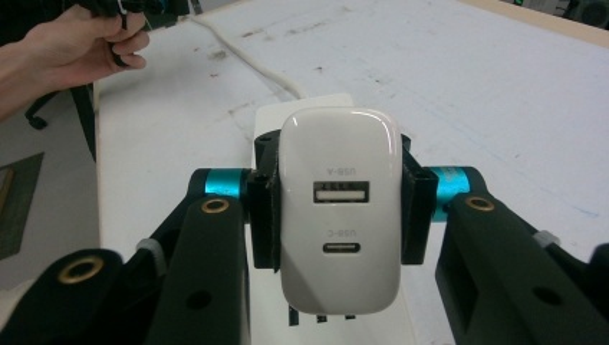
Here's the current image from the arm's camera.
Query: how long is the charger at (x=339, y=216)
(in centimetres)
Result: 5.6 centimetres
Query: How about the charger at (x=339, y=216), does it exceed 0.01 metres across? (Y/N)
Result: Y
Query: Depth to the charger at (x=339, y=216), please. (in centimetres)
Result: 8.4 centimetres
